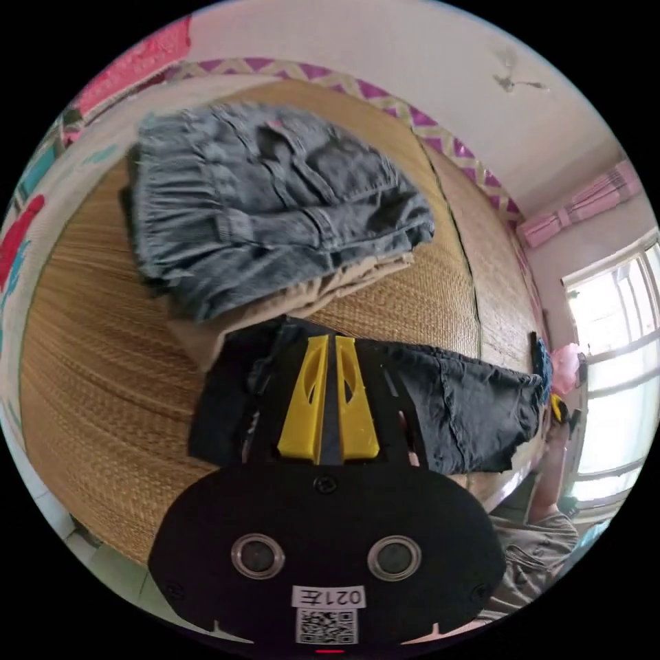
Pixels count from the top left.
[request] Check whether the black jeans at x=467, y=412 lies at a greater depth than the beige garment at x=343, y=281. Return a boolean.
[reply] True
